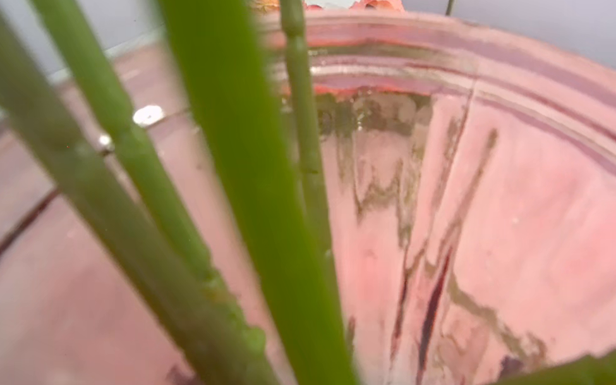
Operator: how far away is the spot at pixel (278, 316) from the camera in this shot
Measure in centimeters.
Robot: 6.1
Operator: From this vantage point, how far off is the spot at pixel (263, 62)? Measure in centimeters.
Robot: 4.9
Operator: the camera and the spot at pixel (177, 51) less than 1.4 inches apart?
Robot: no
